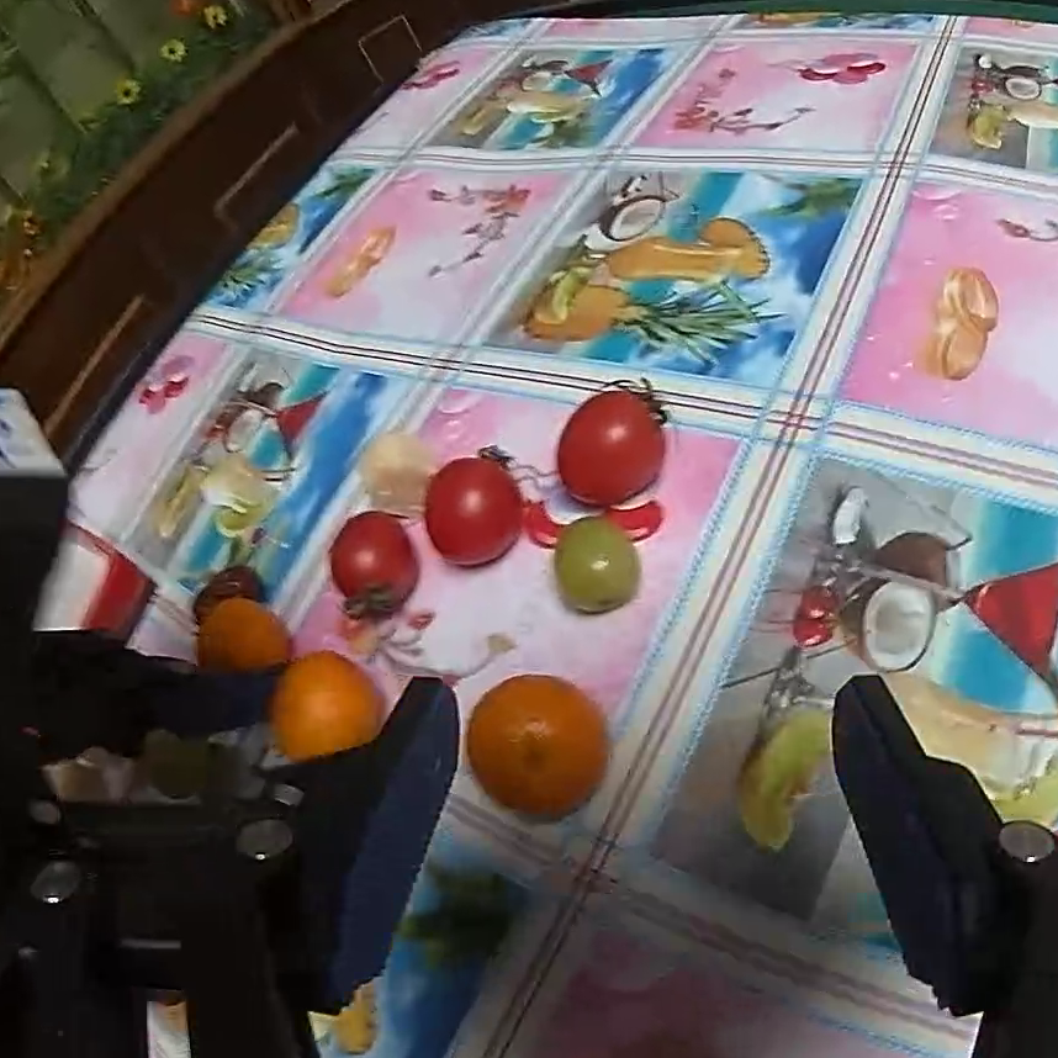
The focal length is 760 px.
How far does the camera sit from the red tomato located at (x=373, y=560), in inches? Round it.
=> 8 in.
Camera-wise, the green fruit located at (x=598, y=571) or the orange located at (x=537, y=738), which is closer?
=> The orange.
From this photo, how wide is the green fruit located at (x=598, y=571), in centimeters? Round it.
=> 2 cm.
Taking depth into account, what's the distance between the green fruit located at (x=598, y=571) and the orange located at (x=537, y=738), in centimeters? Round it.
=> 5 cm.
